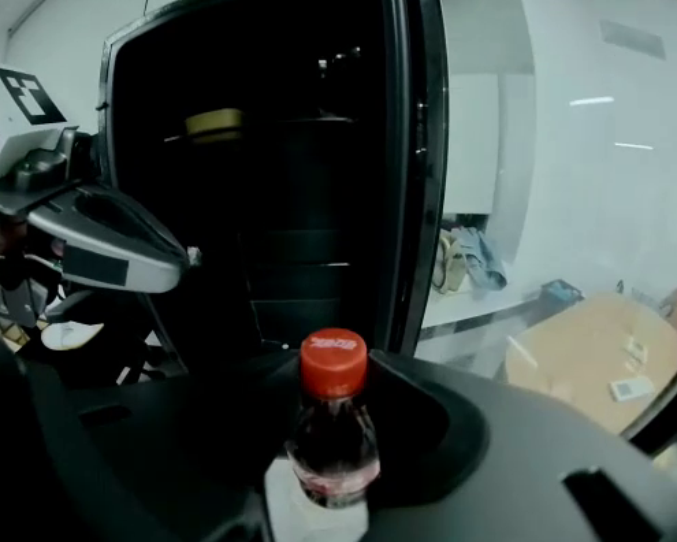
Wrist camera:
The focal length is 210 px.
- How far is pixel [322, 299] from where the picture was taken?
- 64.0 centimeters.
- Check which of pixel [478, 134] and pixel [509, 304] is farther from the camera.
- Pixel [509, 304].
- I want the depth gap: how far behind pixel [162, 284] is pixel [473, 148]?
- 72.8 centimeters.
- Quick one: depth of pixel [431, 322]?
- 99.4 centimeters.
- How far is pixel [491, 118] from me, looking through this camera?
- 77.1 centimeters.
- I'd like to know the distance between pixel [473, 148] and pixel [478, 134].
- 7.9 centimeters.
